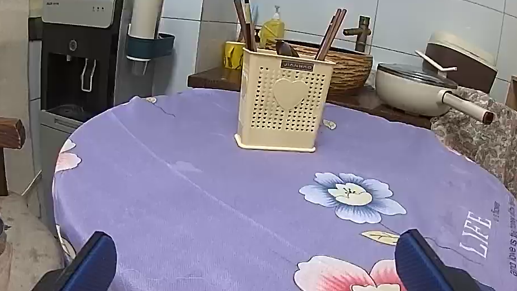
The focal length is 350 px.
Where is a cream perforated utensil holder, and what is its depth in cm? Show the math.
Location: (284, 90)
Endpoints: (240, 98), (323, 107)
Size in pixels = sqrt((323 - 240)^2 + (107 - 98)^2) = 83 px
Actual size: about 13.9 cm
Depth = focal length * actual size / size in pixels = 350 * 13.9 / 83 = 58.6 cm
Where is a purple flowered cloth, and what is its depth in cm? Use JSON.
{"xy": [255, 281], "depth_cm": 27.0}
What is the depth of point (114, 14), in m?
0.904
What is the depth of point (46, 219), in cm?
118.2
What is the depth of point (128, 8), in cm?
94.5
